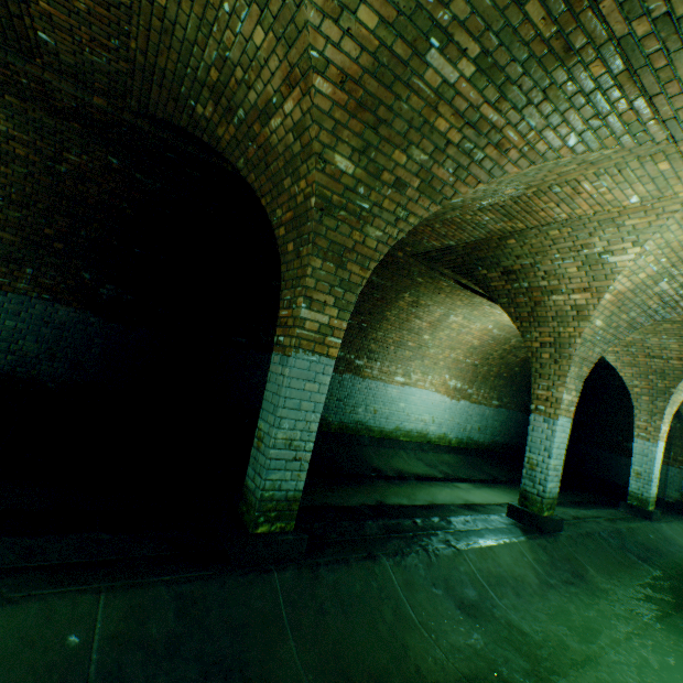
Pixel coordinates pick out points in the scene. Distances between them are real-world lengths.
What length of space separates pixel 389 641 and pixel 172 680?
1.66 m

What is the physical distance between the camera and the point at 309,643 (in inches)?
103

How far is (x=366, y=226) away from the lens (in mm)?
3276

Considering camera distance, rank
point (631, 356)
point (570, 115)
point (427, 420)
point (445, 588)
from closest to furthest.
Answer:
point (570, 115) < point (445, 588) < point (631, 356) < point (427, 420)

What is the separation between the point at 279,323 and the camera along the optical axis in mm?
3542

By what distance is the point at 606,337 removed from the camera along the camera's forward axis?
596 cm

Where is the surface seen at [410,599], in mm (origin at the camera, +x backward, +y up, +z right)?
(-3374, -2461, 655)

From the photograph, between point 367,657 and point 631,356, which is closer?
point 367,657

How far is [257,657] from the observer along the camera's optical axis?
2398mm

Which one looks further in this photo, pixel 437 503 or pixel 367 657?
pixel 437 503

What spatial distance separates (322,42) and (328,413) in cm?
803

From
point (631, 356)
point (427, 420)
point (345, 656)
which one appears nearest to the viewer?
point (345, 656)

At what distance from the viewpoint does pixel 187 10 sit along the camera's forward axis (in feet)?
9.08

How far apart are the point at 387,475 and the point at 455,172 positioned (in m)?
7.21

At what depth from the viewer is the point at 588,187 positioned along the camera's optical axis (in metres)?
3.96

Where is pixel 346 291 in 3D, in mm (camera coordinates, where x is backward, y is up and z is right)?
(-3403, 484, 47)

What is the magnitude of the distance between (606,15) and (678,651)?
625 centimetres

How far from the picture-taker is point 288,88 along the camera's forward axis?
2.70 meters

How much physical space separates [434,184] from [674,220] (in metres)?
3.06

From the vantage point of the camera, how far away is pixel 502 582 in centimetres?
417

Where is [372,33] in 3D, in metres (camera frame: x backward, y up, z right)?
(-2.35, 2.06, 0.21)

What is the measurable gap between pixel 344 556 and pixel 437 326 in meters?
7.95

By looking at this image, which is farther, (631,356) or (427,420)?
(427,420)
